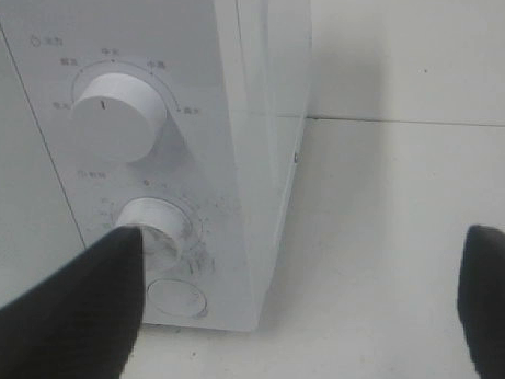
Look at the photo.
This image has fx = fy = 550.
In this image, how far are the gripper's fingertips from the round button at column 119, row 114?
A. 13.8 cm
B. 29.0 cm
Answer: A
